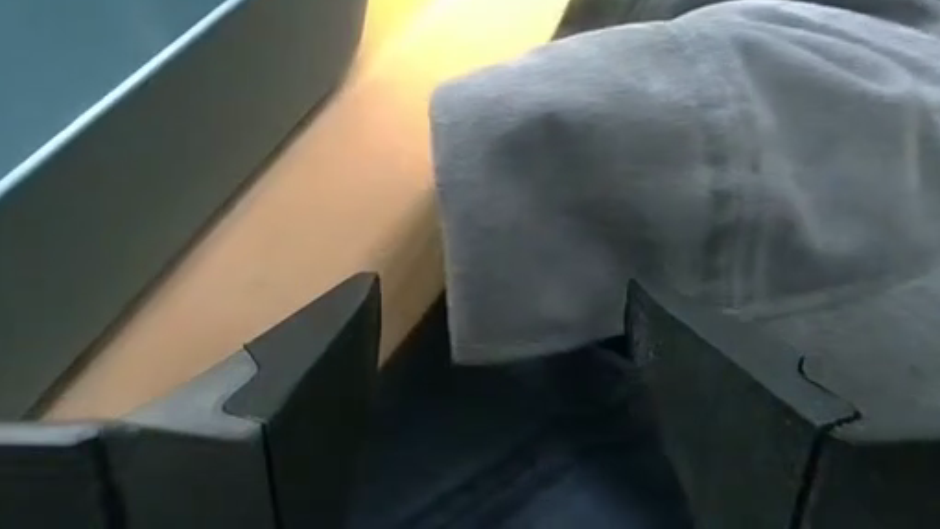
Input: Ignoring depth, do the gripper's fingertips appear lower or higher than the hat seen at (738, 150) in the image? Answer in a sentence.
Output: In the image, the gripper's fingertips appear lower than the hat seen at (738, 150).
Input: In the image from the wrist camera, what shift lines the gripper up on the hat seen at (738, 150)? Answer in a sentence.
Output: The move is 1.7 in right and 1.0 in up.
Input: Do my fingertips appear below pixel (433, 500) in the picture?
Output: No.
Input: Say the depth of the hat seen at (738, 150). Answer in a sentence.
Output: The depth is 4.5 in.
